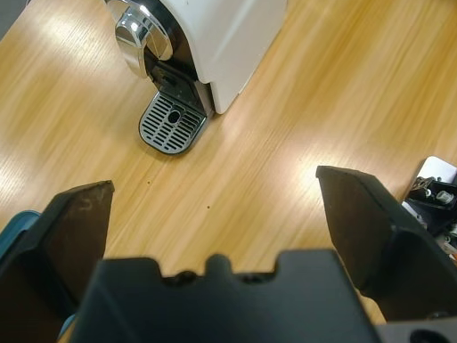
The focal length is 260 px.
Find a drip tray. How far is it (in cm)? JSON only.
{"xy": [169, 126], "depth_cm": 37.2}
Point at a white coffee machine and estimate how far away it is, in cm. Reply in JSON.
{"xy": [197, 28], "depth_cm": 22.0}
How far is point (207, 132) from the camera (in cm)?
39.2
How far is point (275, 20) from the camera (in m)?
0.357
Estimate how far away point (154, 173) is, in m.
0.391
